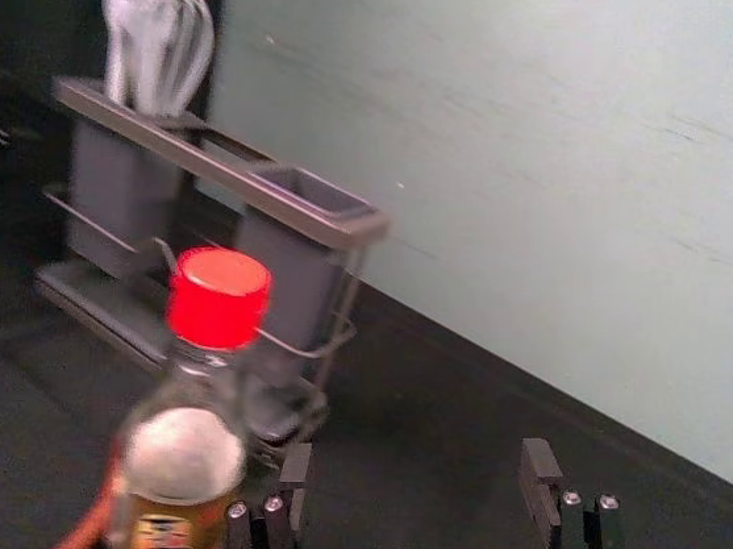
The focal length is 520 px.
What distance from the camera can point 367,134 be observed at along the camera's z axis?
2.848ft

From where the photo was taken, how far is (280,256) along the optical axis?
11.66 inches

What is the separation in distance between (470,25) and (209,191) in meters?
0.60

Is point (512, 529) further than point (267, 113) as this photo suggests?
No

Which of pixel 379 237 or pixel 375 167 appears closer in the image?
pixel 379 237

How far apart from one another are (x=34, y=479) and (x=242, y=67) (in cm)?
83.4

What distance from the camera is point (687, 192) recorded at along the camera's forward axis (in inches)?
26.35

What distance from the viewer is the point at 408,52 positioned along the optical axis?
80.0 centimetres

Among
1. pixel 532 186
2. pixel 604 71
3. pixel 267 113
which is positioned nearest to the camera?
pixel 604 71

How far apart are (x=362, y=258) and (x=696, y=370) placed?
648 mm

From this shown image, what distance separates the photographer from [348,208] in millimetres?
315

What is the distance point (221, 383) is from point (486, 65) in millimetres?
710

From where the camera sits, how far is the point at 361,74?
2.775ft

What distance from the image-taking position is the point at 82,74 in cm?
88.2

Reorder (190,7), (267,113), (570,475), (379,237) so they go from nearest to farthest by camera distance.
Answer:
(379,237), (190,7), (570,475), (267,113)

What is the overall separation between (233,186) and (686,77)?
0.63 m

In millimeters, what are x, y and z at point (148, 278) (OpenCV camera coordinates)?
(-181, 3, 433)

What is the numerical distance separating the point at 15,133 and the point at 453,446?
41.3 centimetres

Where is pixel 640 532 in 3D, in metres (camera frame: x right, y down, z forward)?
(0.205, 0.193, 0.381)

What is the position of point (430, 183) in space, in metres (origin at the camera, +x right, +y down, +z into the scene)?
(0.105, -0.148, 0.837)

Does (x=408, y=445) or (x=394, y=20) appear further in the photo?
(x=394, y=20)

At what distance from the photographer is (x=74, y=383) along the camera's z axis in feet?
1.10

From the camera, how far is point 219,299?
0.16m
